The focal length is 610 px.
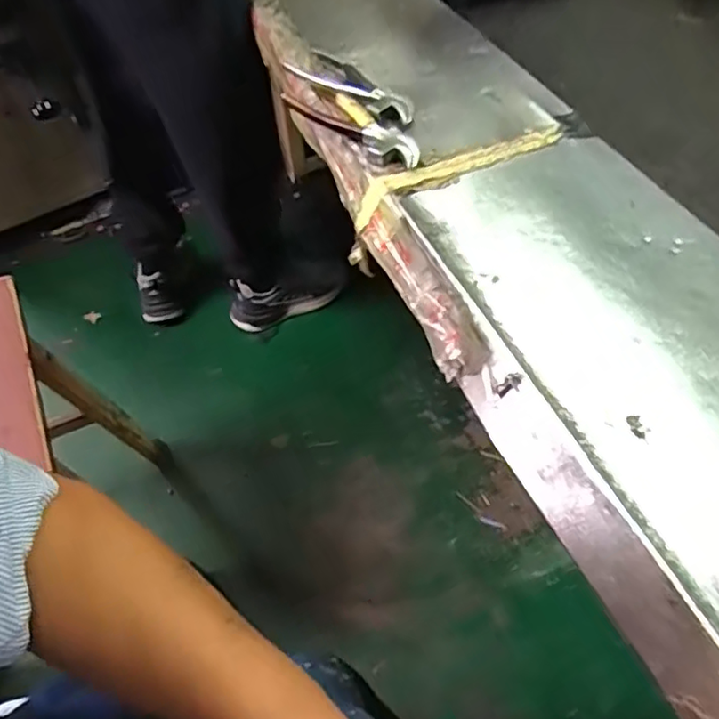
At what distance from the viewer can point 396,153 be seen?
573 millimetres

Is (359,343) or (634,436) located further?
(359,343)

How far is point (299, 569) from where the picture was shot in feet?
3.240

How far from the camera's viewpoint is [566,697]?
891mm

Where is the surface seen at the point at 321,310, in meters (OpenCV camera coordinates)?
(-0.082, -0.108, 1.337)

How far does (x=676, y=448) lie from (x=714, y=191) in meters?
0.322

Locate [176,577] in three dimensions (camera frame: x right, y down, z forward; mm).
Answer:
(-103, 122, 345)

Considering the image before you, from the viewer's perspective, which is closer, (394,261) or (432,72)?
(394,261)

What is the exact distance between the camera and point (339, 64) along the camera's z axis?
66.9 centimetres

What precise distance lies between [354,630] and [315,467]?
0.948 feet

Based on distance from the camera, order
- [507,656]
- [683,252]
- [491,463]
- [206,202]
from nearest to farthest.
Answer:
[683,252], [507,656], [491,463], [206,202]

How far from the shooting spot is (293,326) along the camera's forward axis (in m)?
1.336

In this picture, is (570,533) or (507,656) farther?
(507,656)

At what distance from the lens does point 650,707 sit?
86.1 cm

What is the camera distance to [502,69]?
0.670 metres

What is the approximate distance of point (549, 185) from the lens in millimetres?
553

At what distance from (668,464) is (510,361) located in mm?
119

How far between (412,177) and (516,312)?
17.5cm

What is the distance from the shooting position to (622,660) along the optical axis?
89.9cm

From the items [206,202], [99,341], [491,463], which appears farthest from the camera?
[206,202]

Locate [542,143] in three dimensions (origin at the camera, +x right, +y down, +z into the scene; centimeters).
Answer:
(17.5, -20.7, 58.7)

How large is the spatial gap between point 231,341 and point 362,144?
796 mm

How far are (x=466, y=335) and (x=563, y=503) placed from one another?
5.42 inches
